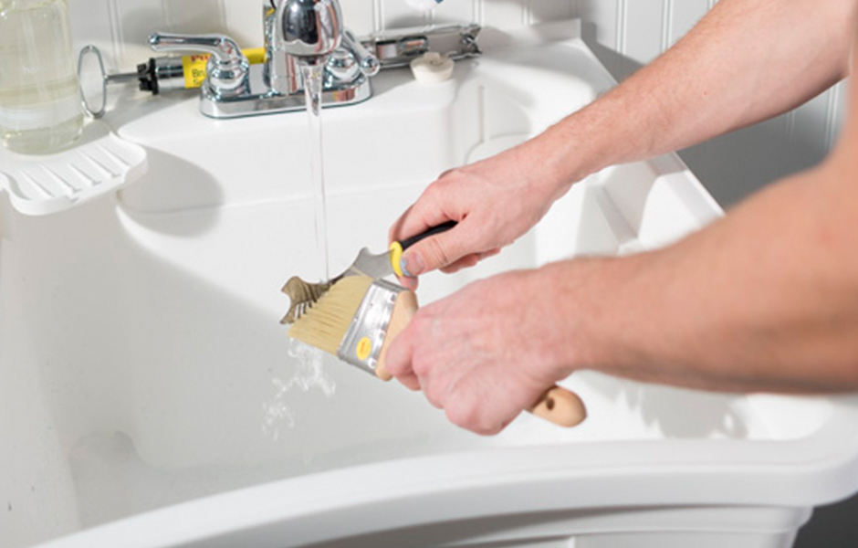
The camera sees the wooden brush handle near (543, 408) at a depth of 1.2 meters.
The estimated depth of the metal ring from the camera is 1.7 meters.
